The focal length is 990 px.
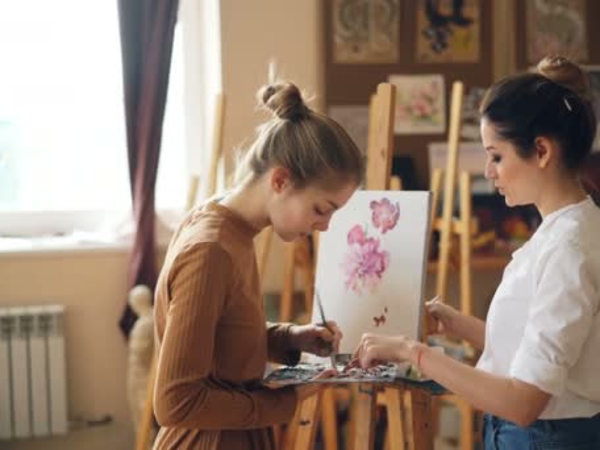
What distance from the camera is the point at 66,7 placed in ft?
12.4

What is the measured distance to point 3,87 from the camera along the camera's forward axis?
3.76 meters

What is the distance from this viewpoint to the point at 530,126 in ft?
5.26

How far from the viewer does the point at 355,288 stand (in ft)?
7.83

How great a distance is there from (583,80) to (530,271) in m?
0.35

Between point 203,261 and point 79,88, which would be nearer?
point 203,261

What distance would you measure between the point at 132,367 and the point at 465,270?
124cm

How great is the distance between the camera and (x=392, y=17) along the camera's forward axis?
3.75 meters

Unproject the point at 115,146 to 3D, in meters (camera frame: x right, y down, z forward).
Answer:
(-0.72, -0.30, 3.85)

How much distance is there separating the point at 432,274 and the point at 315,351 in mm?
1941

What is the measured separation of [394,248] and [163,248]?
158 cm

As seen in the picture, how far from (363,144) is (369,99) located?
6.7 inches

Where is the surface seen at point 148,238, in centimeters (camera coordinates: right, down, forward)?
(-56, 5, 365)

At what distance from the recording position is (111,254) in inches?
145

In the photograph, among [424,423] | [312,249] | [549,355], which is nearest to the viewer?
[549,355]

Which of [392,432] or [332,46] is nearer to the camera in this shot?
[392,432]

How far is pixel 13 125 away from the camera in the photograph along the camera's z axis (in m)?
3.78

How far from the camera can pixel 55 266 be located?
12.0 ft

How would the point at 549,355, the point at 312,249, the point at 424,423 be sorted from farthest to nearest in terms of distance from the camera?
the point at 312,249 → the point at 424,423 → the point at 549,355

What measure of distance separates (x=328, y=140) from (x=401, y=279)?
0.67 m

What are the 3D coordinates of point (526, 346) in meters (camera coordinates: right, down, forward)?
(0.35, 0.19, 1.54)

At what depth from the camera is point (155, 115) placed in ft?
11.9

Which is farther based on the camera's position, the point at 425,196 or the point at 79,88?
the point at 79,88
